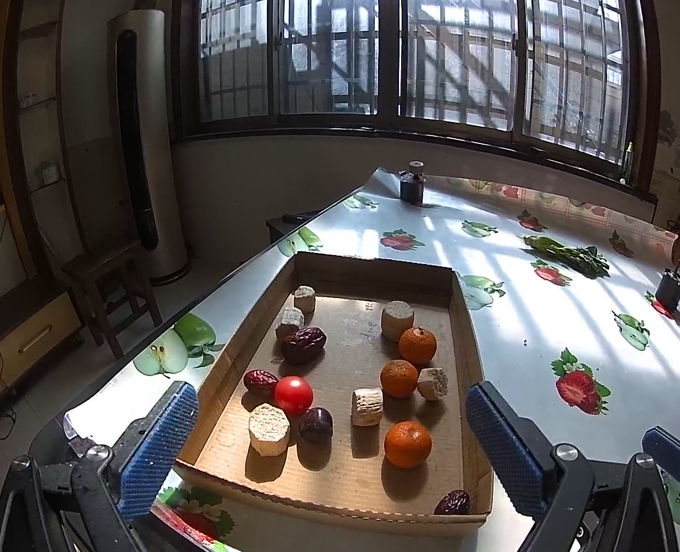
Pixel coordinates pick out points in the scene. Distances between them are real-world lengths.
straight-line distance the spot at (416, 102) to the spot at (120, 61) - 156 cm
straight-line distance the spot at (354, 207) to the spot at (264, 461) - 54 cm
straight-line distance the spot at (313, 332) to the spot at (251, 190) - 155 cm
